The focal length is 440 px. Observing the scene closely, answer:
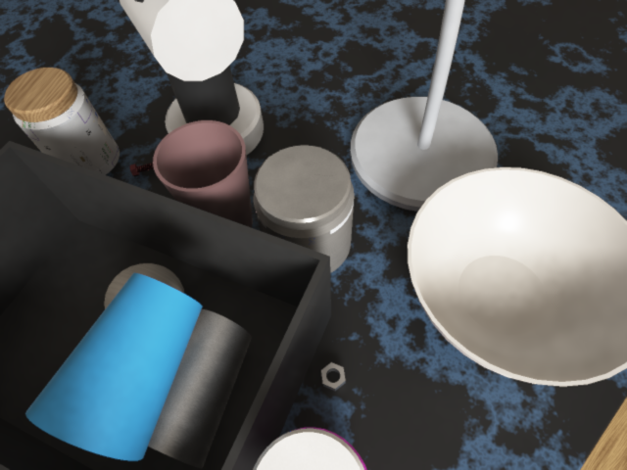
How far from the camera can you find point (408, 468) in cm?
34.4

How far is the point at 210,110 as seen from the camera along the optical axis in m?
0.46

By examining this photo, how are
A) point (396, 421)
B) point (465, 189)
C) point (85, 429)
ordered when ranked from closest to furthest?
point (85, 429)
point (396, 421)
point (465, 189)

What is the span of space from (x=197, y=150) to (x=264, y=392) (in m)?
0.24

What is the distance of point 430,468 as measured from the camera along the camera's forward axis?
0.34 meters

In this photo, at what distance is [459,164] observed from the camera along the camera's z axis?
0.47 meters

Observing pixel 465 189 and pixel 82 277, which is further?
pixel 82 277

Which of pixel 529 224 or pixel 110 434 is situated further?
pixel 529 224

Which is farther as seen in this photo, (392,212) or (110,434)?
(392,212)

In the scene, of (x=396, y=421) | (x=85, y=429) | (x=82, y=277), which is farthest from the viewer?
(x=82, y=277)

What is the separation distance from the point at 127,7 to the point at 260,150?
0.637 ft

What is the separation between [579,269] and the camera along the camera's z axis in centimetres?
40.1

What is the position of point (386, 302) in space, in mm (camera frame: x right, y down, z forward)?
(70, 64, 415)

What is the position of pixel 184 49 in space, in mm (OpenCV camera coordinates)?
(-112, -162, 380)

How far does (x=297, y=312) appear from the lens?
0.29 metres

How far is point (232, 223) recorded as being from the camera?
0.33 metres

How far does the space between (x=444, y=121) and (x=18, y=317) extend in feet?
1.61

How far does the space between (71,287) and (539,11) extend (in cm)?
71.1

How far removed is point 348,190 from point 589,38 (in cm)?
48.5

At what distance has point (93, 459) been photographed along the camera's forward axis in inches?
13.92

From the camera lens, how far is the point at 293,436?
223 millimetres

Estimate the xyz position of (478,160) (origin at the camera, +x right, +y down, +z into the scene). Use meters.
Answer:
(0.180, -0.082, 0.475)

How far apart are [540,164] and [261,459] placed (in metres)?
0.44
